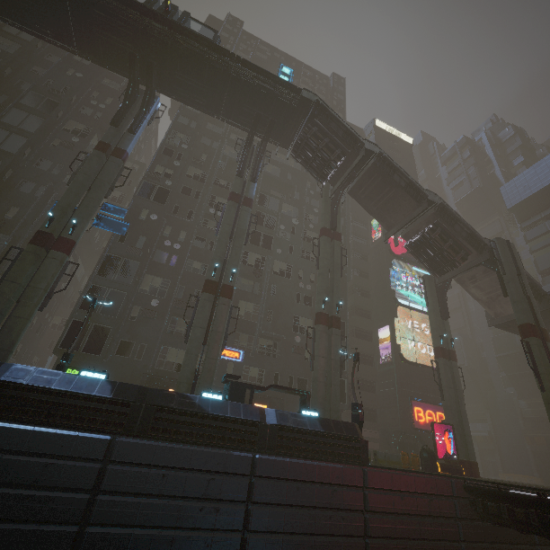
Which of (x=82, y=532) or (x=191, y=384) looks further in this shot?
(x=191, y=384)

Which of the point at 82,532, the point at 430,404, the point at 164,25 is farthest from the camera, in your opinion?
the point at 430,404

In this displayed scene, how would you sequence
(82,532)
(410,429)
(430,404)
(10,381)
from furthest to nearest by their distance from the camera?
(430,404), (410,429), (10,381), (82,532)

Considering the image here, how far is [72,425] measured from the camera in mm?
12171

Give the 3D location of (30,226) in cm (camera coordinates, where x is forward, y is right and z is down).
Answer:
(2501, -2105, -412)

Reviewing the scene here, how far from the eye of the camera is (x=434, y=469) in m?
20.1

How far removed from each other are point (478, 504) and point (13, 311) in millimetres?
27382

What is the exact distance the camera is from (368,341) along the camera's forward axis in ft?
117

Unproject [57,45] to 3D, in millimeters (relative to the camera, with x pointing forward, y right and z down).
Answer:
(24479, -18162, -19131)

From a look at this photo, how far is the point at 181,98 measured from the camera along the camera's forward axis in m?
26.1

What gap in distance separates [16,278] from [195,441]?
13.7m

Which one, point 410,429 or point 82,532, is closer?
point 82,532

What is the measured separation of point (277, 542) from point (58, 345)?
18530 mm

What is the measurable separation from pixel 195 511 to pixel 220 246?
1618 cm

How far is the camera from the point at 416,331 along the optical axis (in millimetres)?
34384

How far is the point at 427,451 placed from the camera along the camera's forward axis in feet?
67.9

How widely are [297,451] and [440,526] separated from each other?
870 centimetres

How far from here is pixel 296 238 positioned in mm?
35271

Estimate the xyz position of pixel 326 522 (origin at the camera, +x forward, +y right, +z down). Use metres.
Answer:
(12.88, 2.36, 11.27)

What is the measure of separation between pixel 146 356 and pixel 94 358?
3.68 m

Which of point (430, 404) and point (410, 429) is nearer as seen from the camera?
point (410, 429)

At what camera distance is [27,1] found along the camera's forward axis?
2154 cm

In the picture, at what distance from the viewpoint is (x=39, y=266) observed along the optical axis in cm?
1757
